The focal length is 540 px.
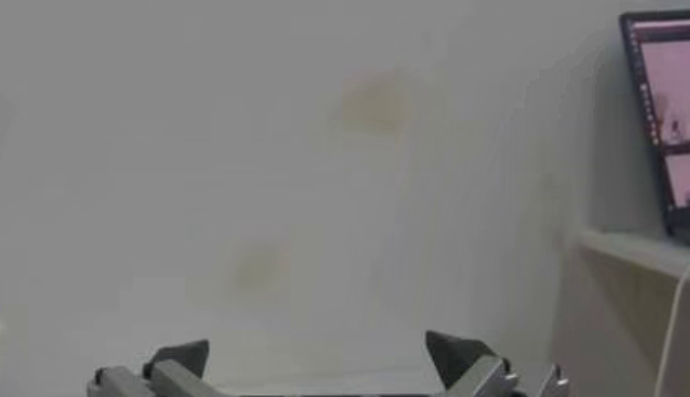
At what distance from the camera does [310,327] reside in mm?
654

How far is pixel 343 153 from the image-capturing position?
644 mm

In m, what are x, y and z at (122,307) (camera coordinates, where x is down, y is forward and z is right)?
(0.129, 0.610, -0.263)

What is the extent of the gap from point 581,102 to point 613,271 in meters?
0.22

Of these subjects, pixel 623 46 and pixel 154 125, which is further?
pixel 623 46

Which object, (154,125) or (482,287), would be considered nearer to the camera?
(154,125)

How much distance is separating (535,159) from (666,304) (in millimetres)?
266

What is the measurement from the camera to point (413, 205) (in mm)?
665

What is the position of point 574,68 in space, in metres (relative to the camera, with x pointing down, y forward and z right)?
(-0.157, 0.689, 0.276)

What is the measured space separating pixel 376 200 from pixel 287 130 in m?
0.14

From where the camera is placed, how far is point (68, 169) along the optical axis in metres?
0.59

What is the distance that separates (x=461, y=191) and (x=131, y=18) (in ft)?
1.42

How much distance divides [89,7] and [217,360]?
0.43m

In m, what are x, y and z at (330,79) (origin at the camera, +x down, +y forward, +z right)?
(-0.137, 0.633, -0.019)

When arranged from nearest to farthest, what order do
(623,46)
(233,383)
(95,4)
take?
1. (95,4)
2. (233,383)
3. (623,46)

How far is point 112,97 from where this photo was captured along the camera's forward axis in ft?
1.93

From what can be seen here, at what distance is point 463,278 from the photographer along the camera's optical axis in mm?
685

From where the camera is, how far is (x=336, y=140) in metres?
0.64

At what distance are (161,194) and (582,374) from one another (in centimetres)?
58.4

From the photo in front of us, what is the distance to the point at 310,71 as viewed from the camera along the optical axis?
62.8 cm

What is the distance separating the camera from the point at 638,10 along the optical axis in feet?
2.29

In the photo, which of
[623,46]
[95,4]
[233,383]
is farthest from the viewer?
[623,46]

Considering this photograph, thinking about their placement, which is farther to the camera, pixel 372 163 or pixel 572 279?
pixel 572 279
